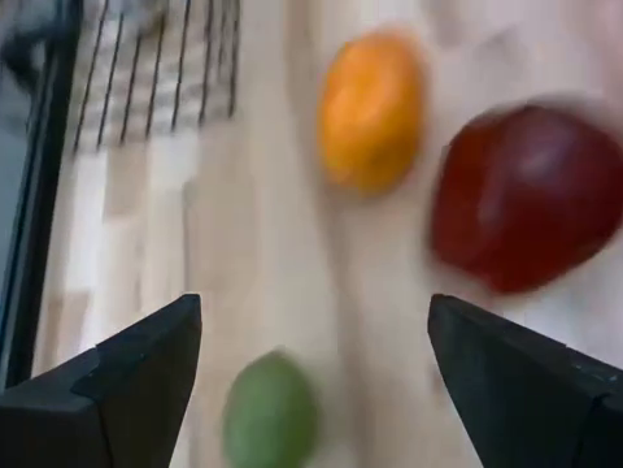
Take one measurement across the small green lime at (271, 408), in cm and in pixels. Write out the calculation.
Physical span ≈ 4.7 cm
Edge pixels: (225, 408), (319, 408)
Apparent span = 319 − 225 = 94 px
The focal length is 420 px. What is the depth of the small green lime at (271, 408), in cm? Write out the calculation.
Depth = focal length × physical span / apparent span = 420 × 4.7 / 94 = 21.0 cm
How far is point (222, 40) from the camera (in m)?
0.343
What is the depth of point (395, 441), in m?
0.205
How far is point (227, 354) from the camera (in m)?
0.252
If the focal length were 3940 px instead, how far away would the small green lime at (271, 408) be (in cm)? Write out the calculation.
Depth = focal length × physical span / apparent span = 3940 × 4.7 / 94 = 197.0 cm
